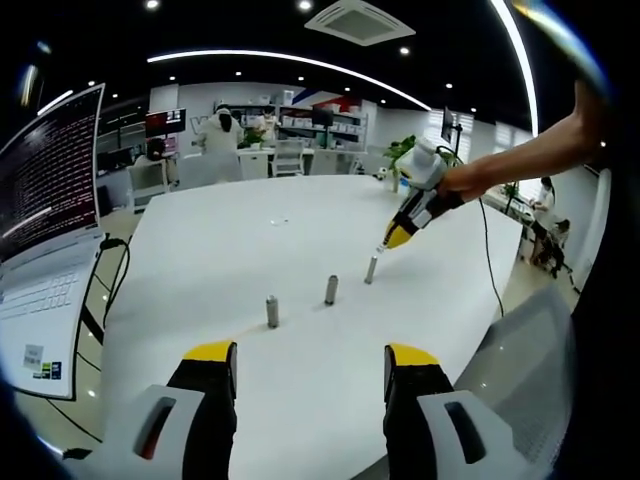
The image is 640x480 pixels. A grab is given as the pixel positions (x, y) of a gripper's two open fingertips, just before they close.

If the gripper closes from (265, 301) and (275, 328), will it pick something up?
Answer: Yes

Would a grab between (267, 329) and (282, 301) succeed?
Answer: Yes

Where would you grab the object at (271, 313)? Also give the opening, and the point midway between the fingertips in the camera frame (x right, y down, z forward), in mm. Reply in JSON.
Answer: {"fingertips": [[252, 318], [294, 311]], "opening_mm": 62, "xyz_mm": [-58, 94, 286]}

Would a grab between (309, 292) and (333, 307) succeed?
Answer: No

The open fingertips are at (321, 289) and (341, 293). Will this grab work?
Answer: Yes

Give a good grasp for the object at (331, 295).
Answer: [[320, 284], [343, 298]]

